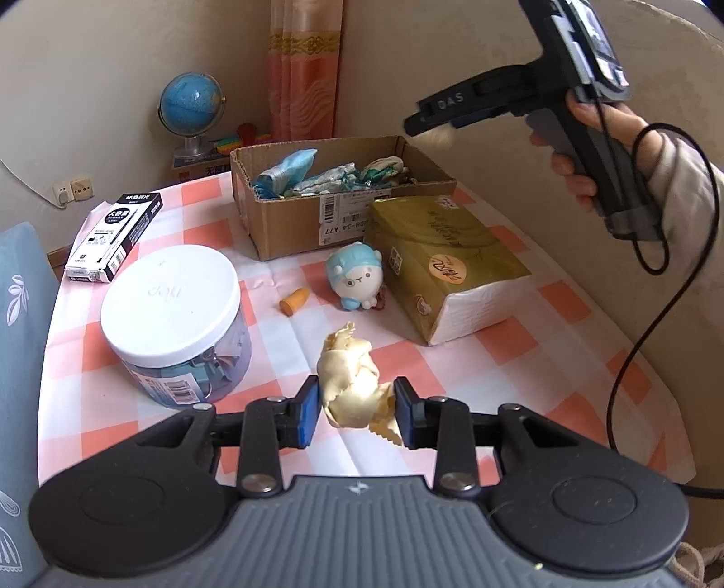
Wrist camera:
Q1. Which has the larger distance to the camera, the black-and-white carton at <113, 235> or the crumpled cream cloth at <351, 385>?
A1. In this photo, of the black-and-white carton at <113, 235> and the crumpled cream cloth at <351, 385>, the more distant one is the black-and-white carton.

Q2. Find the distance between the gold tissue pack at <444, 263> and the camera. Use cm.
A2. From where the picture was taken, the gold tissue pack at <444, 263> is about 24.8 cm away.

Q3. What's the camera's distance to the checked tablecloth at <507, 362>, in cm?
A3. In camera coordinates, the checked tablecloth at <507, 362> has a depth of 26.3 cm.

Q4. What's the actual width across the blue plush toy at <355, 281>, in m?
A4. A gripper closing on the blue plush toy at <355, 281> needs an opening of about 0.045 m.

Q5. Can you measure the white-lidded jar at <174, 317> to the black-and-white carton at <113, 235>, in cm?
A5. Measured point to point, the white-lidded jar at <174, 317> and the black-and-white carton at <113, 235> are 22.9 cm apart.

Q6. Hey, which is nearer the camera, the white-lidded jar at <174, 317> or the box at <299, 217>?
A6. Looking at the white-lidded jar at <174, 317> and the box at <299, 217>, what sits nearer the lens is the white-lidded jar.

